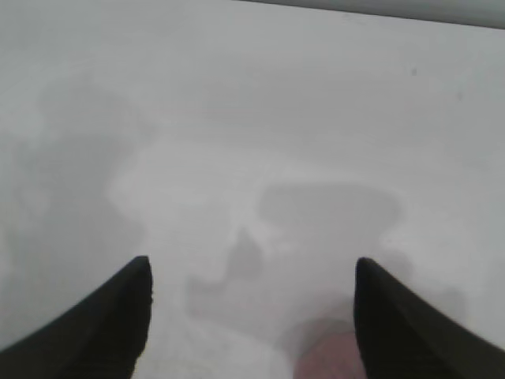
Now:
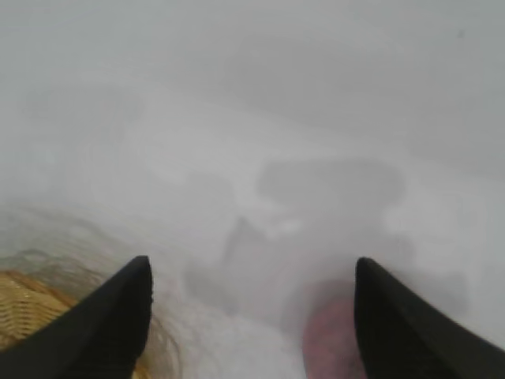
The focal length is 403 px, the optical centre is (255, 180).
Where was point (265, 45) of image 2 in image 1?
[231, 94]
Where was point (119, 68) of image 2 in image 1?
[94, 128]
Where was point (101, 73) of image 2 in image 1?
[77, 135]
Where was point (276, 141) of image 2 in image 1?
[250, 183]
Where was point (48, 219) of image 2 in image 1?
[33, 283]
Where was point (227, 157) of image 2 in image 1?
[204, 203]
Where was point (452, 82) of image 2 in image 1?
[408, 113]
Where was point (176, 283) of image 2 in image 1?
[164, 334]
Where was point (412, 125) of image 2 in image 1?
[376, 157]
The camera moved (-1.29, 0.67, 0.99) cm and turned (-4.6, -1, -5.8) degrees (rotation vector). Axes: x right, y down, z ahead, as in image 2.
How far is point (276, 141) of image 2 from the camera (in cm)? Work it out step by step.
In image 1: (250, 183)
Lens distortion: small
Corrected for the turn = (250, 183) rotated by (4.6, 1, 5.8) degrees = (258, 150)
Parallax in x = 258 − 276 = -18 px
Pixels from centre = 258 − 255 = 3 px
Depth = (focal length × move right − pixels from centre × move ahead) / parallax = (403 × (-1.29) − 3 × 0.99) / (-18) = (-519.87 − 2.97) / (-18) = -522.84 / (-18) = 29.0 cm
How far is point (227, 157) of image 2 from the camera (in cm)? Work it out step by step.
In image 1: (204, 203)
Lens distortion: small
Corrected for the turn = (204, 203) rotated by (4.6, 1, 5.8) degrees = (211, 166)
Parallax in x = 211 − 227 = -16 px
Pixels from centre = 211 − 255 = -44 px
Depth = (focal length × move right − pixels from centre × move ahead) / parallax = (403 × (-1.29) − (-44) × 0.99) / (-16) = (-519.87 − (-43.56)) / (-16) = -476.31 / (-16) = 29.8 cm
